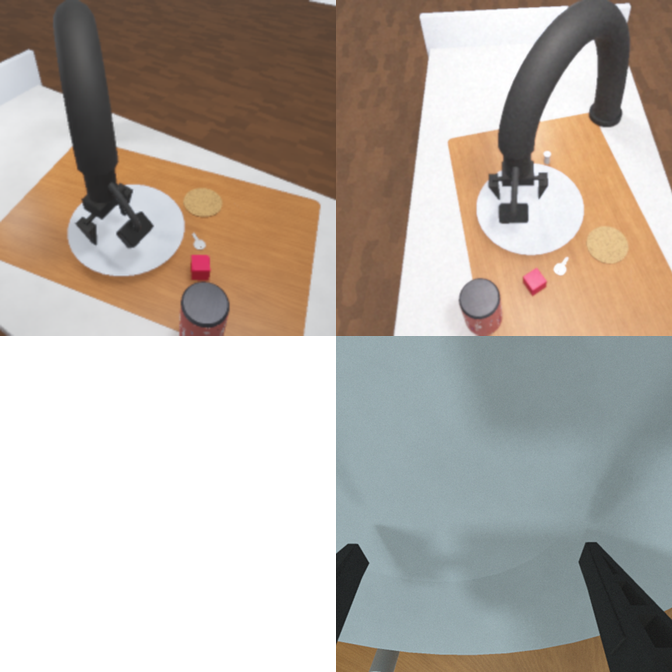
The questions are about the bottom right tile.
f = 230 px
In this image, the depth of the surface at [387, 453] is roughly 7.7 centimetres.
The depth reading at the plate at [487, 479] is 8.4 centimetres.
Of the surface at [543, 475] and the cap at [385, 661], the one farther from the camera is the cap at [385, 661].
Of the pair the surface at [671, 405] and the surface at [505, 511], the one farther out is the surface at [505, 511].
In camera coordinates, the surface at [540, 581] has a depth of 12.0 centimetres.
